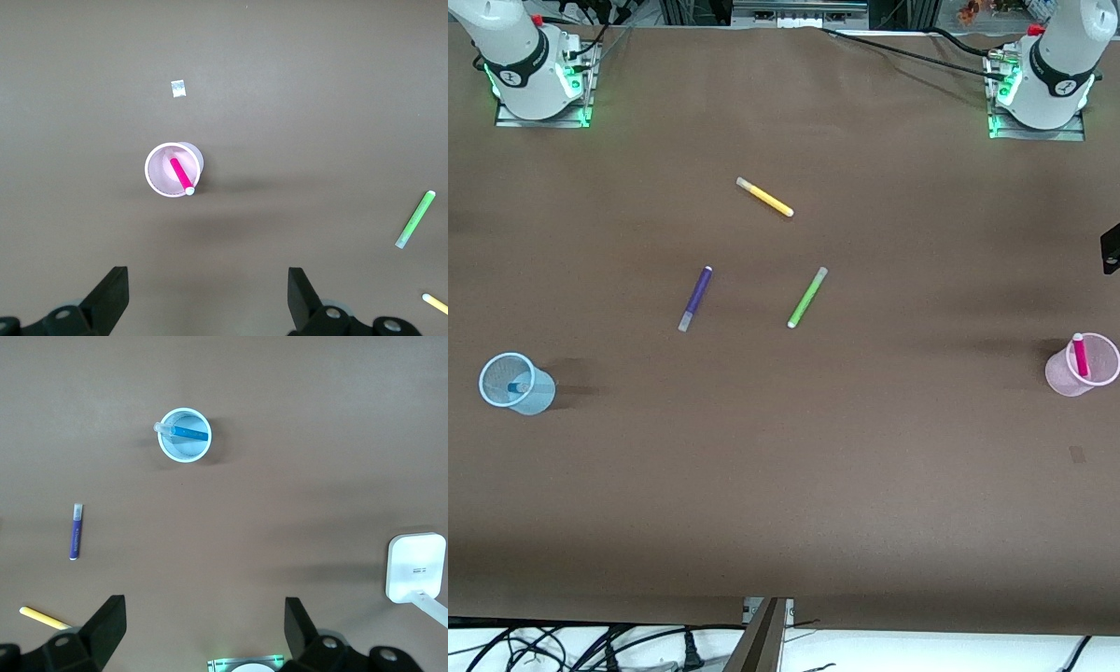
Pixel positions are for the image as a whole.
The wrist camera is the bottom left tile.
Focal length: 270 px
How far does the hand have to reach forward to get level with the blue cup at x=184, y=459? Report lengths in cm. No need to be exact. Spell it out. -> thirty-two centimetres
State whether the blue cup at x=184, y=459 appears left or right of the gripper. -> left
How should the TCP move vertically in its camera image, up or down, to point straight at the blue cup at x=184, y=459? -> up
